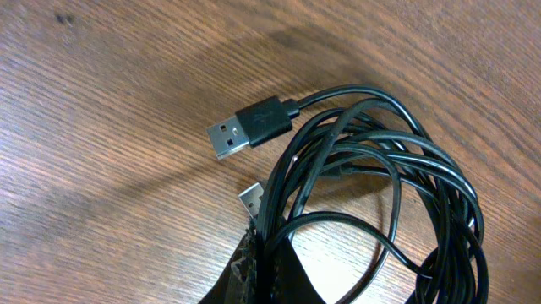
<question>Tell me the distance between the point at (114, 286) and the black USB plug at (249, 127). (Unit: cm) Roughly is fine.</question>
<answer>~10cm</answer>
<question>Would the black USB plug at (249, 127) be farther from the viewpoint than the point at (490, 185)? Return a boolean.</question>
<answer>false</answer>
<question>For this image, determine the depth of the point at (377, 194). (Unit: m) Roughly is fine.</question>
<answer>~0.15m</answer>
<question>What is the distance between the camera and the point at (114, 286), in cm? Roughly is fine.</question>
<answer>~13cm</answer>
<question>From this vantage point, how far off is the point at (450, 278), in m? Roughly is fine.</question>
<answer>~0.13m</answer>
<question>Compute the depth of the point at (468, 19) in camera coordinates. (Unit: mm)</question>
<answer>~147mm</answer>
